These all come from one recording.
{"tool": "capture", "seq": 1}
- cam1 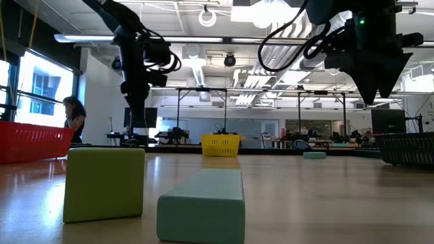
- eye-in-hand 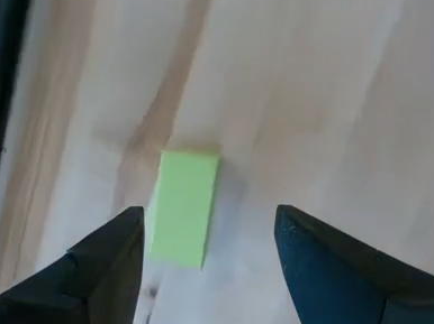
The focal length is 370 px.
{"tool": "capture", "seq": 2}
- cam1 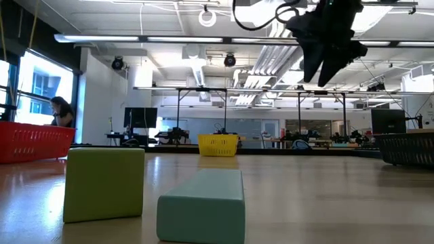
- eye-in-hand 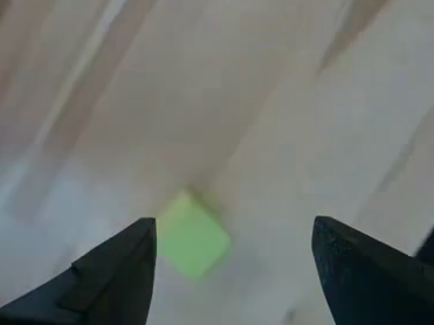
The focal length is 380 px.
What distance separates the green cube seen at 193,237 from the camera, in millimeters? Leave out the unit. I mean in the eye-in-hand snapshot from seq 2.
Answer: 218
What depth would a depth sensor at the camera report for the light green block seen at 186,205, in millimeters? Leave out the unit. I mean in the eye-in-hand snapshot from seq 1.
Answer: 199
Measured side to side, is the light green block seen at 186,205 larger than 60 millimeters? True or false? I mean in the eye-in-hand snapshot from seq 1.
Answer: False.
